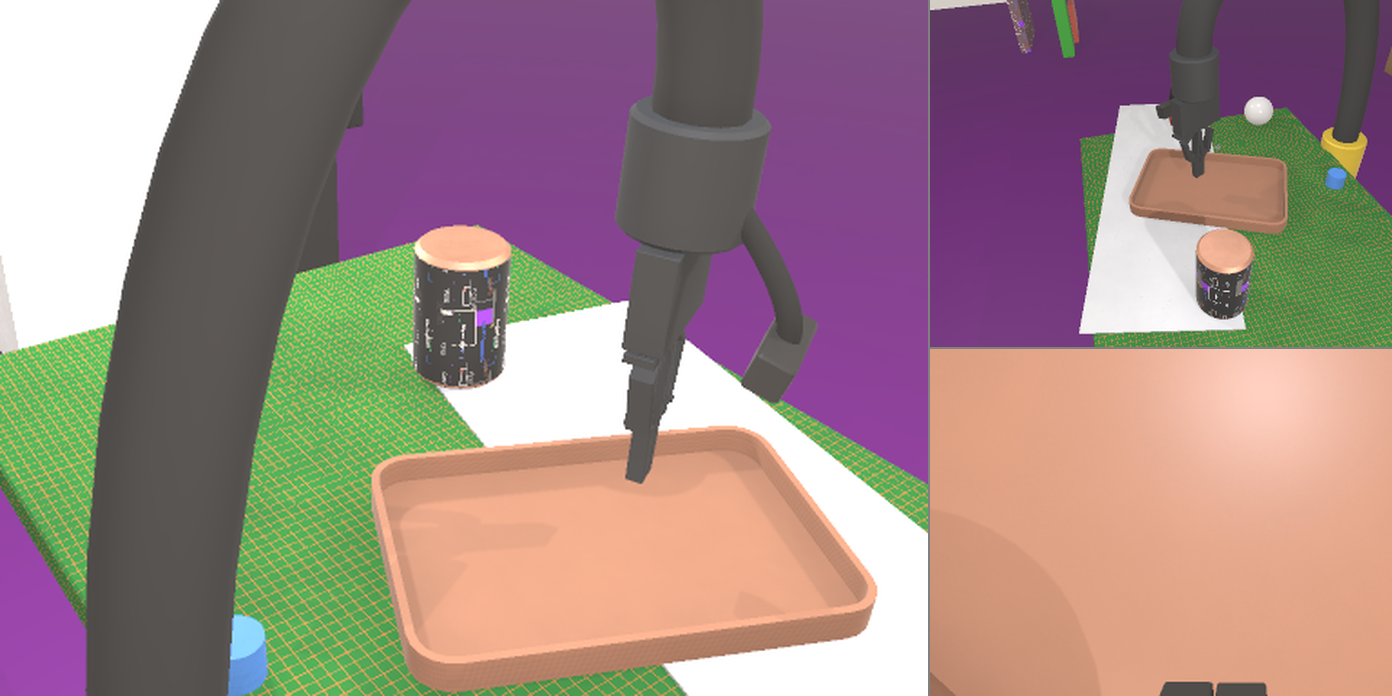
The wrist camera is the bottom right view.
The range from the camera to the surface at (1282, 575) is 15.1 cm.
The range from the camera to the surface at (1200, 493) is 14.8 cm.
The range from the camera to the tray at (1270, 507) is 14.7 cm.
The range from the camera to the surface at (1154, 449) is 14.7 cm.
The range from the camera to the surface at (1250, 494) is 14.7 cm.
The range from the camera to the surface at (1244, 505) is 14.8 cm.
